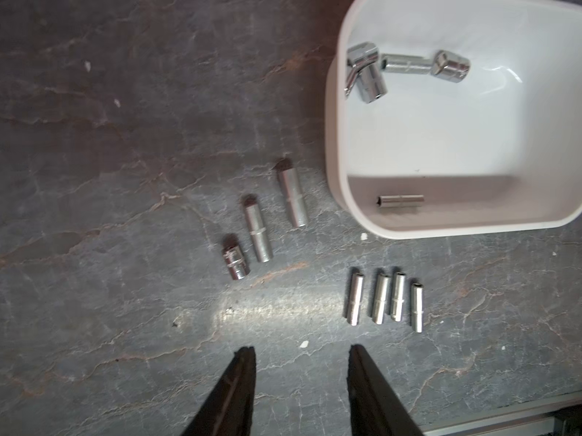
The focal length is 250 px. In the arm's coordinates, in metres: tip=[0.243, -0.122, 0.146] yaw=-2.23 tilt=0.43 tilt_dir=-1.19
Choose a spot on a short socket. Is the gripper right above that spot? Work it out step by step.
Short socket: at (234, 257)
Where the gripper would land: (267, 261)
Error right in the picture ~ -0.029 m
Error up in the picture ~ 0.009 m
Picture right, in the arm's axes = (cos(yaw), sin(yaw)) = (cos(-2.23), sin(-2.23)) = (-0.612, -0.790)
Picture up, in the arm's axes = (-sin(yaw), cos(yaw)) = (0.790, -0.612)
Move = error right * picture right + error up * picture up = -0.029 * (-0.612, -0.790) + 0.009 * (0.790, -0.612) = (0.025, 0.017) m
Goal = tip + move = (0.243, -0.122) + (0.025, 0.017) = (0.268, -0.105) m
Distance to move = sqrt(0.025**2 + 0.017**2) = 0.030 m
Lined up (within 0.02 m)? 0.030 >= 0.02, so no
